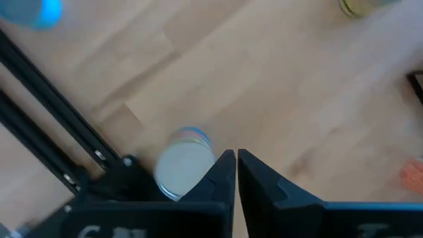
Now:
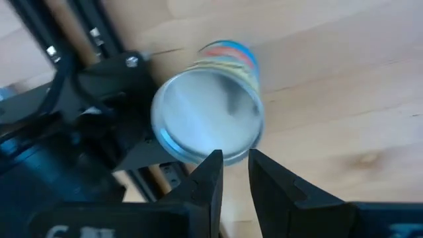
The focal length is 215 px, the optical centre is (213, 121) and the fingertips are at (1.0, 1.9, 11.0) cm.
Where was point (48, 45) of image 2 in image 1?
[65, 174]
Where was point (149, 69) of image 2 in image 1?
[138, 164]
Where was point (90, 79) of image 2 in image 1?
[102, 184]
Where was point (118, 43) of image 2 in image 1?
[115, 155]
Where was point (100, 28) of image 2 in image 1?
[100, 149]
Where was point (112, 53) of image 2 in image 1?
[112, 163]
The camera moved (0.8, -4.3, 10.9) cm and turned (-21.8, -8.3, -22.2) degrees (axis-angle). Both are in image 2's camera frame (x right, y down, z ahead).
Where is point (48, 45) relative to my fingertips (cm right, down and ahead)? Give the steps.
In image 1: (65, 174)
Lens distortion: small
Corrected for the turn = (65, 174) rotated by (21.8, 8.3, 22.2) degrees = (110, 41)
Parallax in x = 110 - 48 = 62 px
Pixels from centre = 110 - 213 = -103 px
Depth = (focal length * move right - pixels from centre * move ahead) / parallax = (215 * 0.8 - (-103) * 10.9) / 62 = (172 - (-1122.7)) / 62 = 1294.7 / 62 = 20.9 cm
Right of the camera ~ -16.3 cm
Down from the camera ~ -7.4 cm
Offset = (right, down, depth) - fingertips = (-16.3, -7.4, 20.9) - (1.0, 1.9, 11.0) = (-17.3, -9.3, 9.9) cm
Would the fingertips close on that exact spot? no
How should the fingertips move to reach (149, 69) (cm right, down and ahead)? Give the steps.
In image 1: (138, 164)
Lens distortion: small
Corrected for the turn = (138, 164) rotated by (21.8, 8.3, 22.2) degrees = (175, 58)
Parallax in x = 175 - 149 = 26 px
Pixels from centre = 175 - 213 = -38 px
Depth = (focal length * move right - pixels from centre * move ahead) / parallax = (215 * 0.8 - (-38) * 10.9) / 26 = (172 - (-414.2)) / 26 = 586.2 / 26 = 22.5 cm
Right of the camera = (x - centre x) * depth / focal length = (149 - 213) * 22.5 / 215 = -6.7 cm
Down from the camera = (y - centre y) * depth / focal length = (69 - 121) * 22.5 / 215 = -5.4 cm
Offset = (right, down, depth) - fingertips = (-6.7, -5.4, 22.5) - (1.0, 1.9, 11.0) = (-7.7, -7.3, 11.5) cm
Would the fingertips close on that exact spot? no
